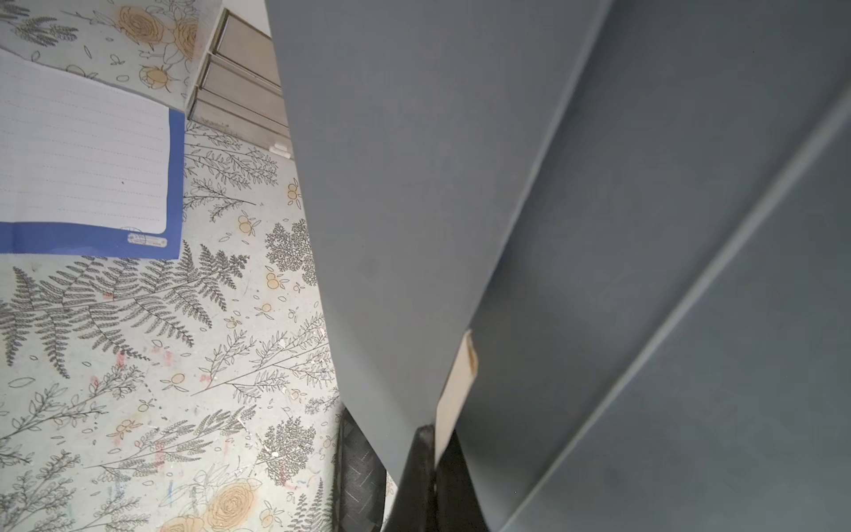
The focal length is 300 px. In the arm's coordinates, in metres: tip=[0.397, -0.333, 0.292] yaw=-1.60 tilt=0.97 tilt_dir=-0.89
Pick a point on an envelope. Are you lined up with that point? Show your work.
Envelope: at (456, 390)
Where the gripper would land, going straight down: (210, 346)
Error right in the picture ≈ -0.015 m, ignoring height (the point only appears right of the landing spot because of the viewpoint)
Error up in the picture ≈ 0.020 m, ignoring height (the point only appears below the landing spot because of the viewpoint)
Picture right, in the arm's axes = (cos(yaw), sin(yaw)) = (cos(-1.60), sin(-1.60)) = (-0.029, -1.000)
Picture up, in the arm's axes = (-sin(yaw), cos(yaw)) = (1.000, -0.029)
Move = error right × picture right + error up × picture up = -0.015 × (-0.029, -1.000) + 0.020 × (1.000, -0.029) = (0.020, 0.014) m
Goal = tip + move = (0.397, -0.333) + (0.020, 0.014) = (0.417, -0.319) m
Length of the move = √(0.020² + 0.014²) = 0.024 m
Lined up (within 0.02 m)? 0.024 ≥ 0.02, so no
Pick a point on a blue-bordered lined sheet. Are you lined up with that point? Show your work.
Blue-bordered lined sheet: at (87, 157)
Where the gripper would land, going straight down: (210, 346)
Error right in the picture ≈ -0.086 m
Error up in the picture ≈ 0.144 m
Picture right, in the arm's axes = (cos(yaw), sin(yaw)) = (cos(-1.60), sin(-1.60)) = (-0.029, -1.000)
Picture up, in the arm's axes = (-sin(yaw), cos(yaw)) = (1.000, -0.029)
Move = error right × picture right + error up × picture up = -0.086 × (-0.029, -1.000) + 0.144 × (1.000, -0.029) = (0.146, 0.082) m
Goal = tip + move = (0.397, -0.333) + (0.146, 0.082) = (0.543, -0.251) m
Length of the move = √(0.146² + 0.082²) = 0.167 m
Lined up (within 0.02 m)? 0.167 ≥ 0.02, so no
